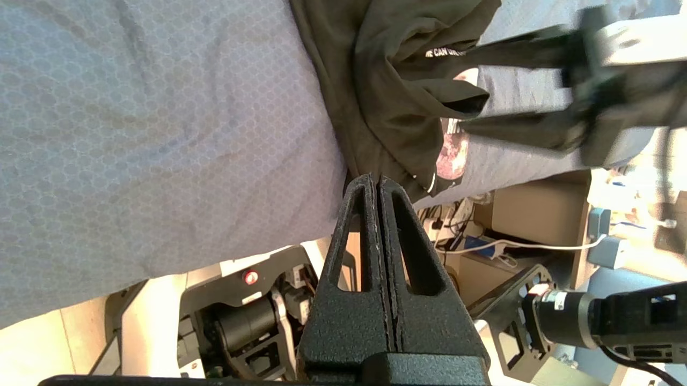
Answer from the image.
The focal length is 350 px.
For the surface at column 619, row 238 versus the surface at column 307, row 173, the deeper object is the surface at column 619, row 238.
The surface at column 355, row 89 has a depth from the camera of 315 mm.
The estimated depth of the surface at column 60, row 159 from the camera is 197 mm.
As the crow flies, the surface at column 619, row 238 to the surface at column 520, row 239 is 303 mm.
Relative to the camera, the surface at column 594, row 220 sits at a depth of 1113 mm.
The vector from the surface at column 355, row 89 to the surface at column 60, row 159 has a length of 221 mm.
